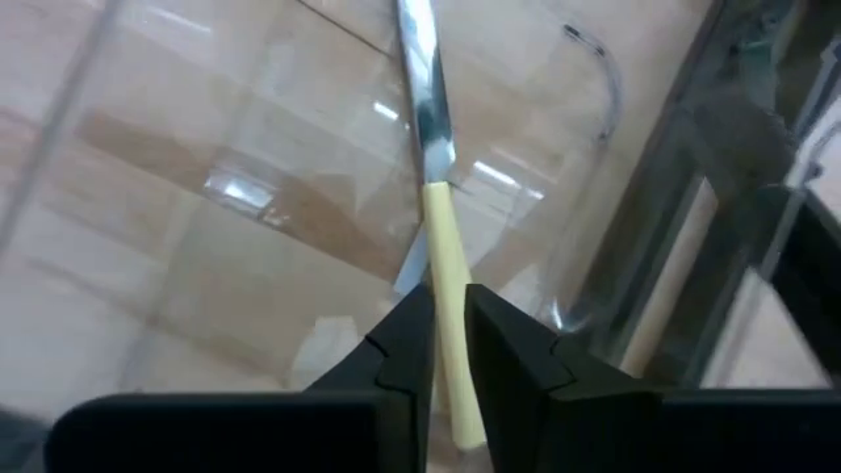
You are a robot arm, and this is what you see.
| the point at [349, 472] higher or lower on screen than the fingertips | lower |
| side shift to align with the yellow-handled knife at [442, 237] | left: 0.1 cm |
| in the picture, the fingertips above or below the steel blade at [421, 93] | below |
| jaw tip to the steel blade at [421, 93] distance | 10.0 cm |
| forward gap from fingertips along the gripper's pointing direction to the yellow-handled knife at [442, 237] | 6.6 cm |
